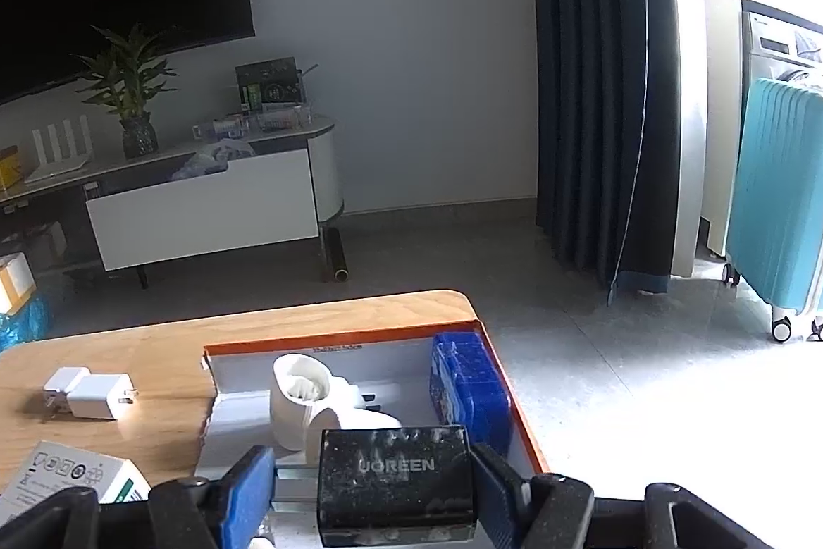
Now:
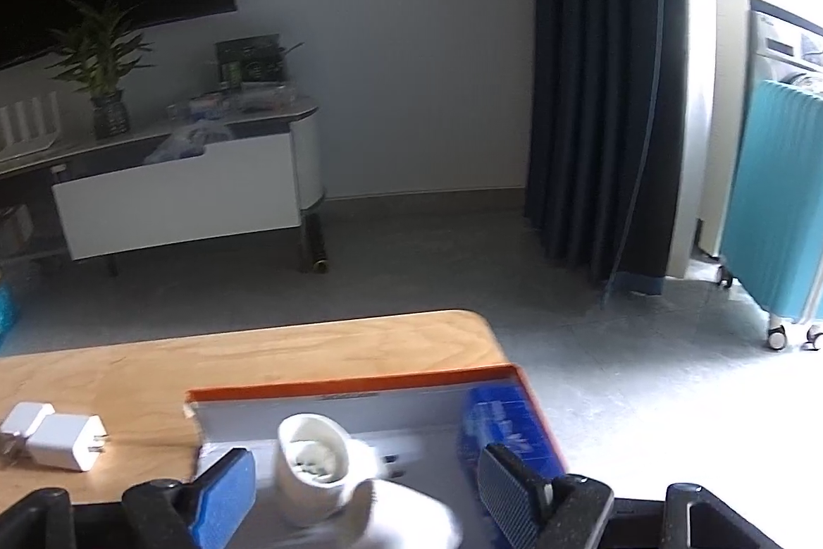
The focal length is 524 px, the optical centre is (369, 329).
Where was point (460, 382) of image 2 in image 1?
[431, 334]
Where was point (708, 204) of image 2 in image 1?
[711, 204]
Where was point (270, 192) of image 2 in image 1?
[290, 204]
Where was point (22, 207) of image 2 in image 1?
[56, 224]
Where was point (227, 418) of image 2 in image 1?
[237, 371]
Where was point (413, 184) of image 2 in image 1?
[428, 196]
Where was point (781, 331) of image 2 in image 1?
[785, 323]
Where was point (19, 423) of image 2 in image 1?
[59, 383]
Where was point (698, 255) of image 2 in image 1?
[706, 255]
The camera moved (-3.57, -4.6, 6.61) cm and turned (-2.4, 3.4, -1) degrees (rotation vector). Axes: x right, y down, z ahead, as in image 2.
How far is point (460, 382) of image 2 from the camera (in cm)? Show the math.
Same point in image 1: (431, 334)
Lens distortion: small
With the camera's turn undone = (431, 334) rotated by (2.4, -3.4, 1) degrees = (400, 313)
Parallax in y = 313 - 382 = -69 px
Pixels from centre = 313 - 329 = -16 px
Depth = (focal length * move down - pixels from centre * move ahead) / parallax = (524 * (-4.6) - (-16) * 6.61) / (-69) = (-2410.4 - (-105.76)) / (-69) = -2304.64 / (-69) = 33.4 cm
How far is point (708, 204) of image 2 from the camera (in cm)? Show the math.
Same point in image 1: (711, 204)
Lens distortion: too large to triangulate
Depth ≈ 132.0 cm
